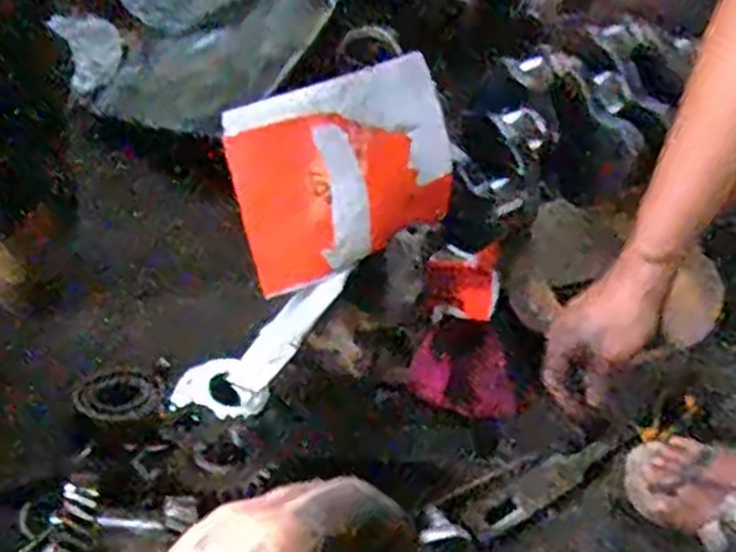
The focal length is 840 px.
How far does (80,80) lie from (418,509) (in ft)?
2.604

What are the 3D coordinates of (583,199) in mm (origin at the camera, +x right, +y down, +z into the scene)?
(243, -85, 1029)

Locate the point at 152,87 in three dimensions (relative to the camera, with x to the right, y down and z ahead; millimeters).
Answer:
(-327, -284, 1276)

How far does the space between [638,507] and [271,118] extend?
0.561 m

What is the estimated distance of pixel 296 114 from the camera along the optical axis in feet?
2.411

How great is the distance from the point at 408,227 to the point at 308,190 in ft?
0.339

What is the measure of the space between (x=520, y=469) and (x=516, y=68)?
1.415 feet

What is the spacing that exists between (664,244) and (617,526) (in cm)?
38.6

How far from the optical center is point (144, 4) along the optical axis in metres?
1.432

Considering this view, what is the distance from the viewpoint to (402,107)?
795 mm

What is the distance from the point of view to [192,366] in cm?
92.2

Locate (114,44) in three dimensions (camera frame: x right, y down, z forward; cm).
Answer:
(-38.8, -35.5, 129.1)

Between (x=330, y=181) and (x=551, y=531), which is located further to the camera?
(x=551, y=531)

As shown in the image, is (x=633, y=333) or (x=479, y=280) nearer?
(x=633, y=333)

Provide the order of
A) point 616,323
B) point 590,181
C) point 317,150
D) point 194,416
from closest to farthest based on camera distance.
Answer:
point 616,323, point 317,150, point 194,416, point 590,181

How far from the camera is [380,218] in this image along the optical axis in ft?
2.619

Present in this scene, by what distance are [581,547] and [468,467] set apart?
0.137 meters

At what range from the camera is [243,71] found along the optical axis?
1.312 m

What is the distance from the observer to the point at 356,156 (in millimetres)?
758

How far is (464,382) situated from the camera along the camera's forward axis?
988 mm

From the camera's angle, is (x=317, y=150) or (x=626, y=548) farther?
(x=626, y=548)

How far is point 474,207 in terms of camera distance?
0.900 metres

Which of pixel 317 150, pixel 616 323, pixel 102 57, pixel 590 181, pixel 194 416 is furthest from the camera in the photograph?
pixel 102 57
